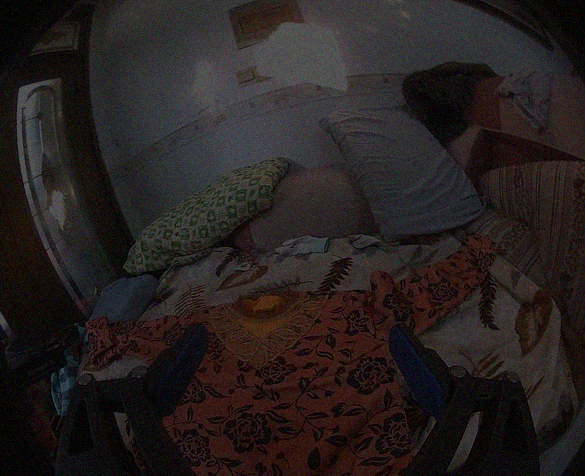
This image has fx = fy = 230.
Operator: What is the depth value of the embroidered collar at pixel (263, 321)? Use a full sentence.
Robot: From the lens, the embroidered collar at pixel (263, 321) is about 0.475 m away.
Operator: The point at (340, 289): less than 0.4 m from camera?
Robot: nope
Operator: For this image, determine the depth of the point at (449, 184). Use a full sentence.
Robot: The point at (449, 184) appears at a camera distance of 0.531 m.
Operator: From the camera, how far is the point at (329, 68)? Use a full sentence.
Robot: The range from the camera to the point at (329, 68) is 0.695 m.
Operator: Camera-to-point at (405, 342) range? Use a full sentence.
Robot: The point at (405, 342) sits 0.094 m from the camera.
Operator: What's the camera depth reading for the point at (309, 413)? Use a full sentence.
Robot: The distance between the lens and the point at (309, 413) is 0.268 m.
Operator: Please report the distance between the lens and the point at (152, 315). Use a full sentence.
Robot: From the viewpoint of this photo, the point at (152, 315) is 0.570 m away.
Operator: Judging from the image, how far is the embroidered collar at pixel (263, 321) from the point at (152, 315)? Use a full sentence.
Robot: A straight line from the embroidered collar at pixel (263, 321) to the point at (152, 315) would be 0.386 m long.
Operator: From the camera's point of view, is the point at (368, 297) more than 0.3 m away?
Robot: yep
